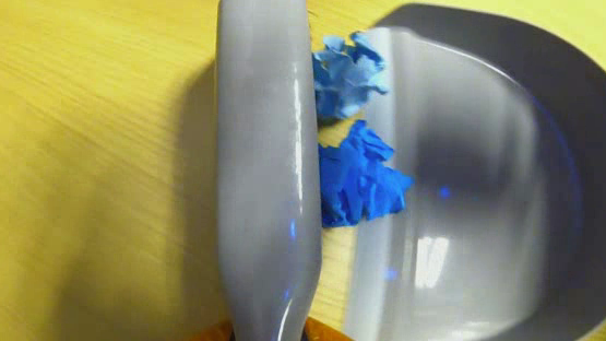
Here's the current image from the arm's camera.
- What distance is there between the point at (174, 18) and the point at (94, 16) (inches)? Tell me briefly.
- 2.4 inches
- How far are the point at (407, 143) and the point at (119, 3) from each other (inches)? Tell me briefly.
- ~8.2 inches
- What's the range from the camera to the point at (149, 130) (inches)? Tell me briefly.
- Somewhere near 6.4 inches.
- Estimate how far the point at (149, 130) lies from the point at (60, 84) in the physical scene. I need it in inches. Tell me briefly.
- Estimated: 2.9 inches.
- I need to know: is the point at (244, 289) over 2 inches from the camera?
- Yes
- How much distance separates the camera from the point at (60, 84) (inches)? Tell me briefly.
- Maybe 6.5 inches.
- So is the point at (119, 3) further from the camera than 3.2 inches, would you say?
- Yes
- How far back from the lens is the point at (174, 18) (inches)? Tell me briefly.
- Looks like 7.3 inches.
